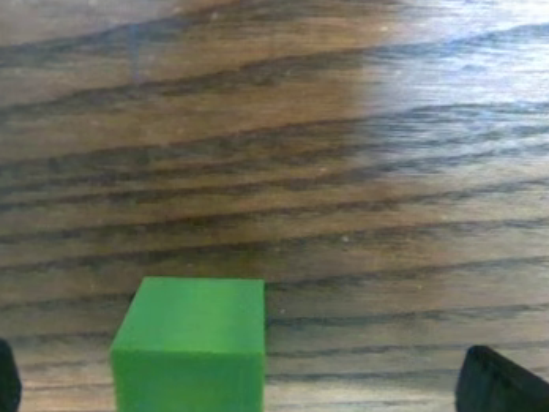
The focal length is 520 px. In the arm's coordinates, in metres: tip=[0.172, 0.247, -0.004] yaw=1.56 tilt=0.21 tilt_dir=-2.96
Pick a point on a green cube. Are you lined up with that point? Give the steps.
Green cube: at (191, 371)
Going straight down, the gripper lands at: (235, 372)
Gap right in the picture ≈ -0.007 m
Gap up in the picture ≈ 0.008 m
Picture right, in the arm's axes = (cos(yaw), sin(yaw)) = (cos(1.56), sin(1.56)) = (0.011, 1.000)
Picture up, in the arm's axes = (-sin(yaw), cos(yaw)) = (-1.000, 0.011)
Move = gap right * picture right + gap up * picture up = -0.007 * (0.011, 1.000) + 0.008 * (-1.000, 0.011) = (-0.008, -0.007) m
New position = tip + move = (0.172, 0.247) + (-0.008, -0.007) = (0.164, 0.240) m
Length of the move = sqrt((-0.008)^2 + (-0.007)^2) = 0.011 m
Lined up (within 0.02 m)? 0.011 < 0.02, so yes
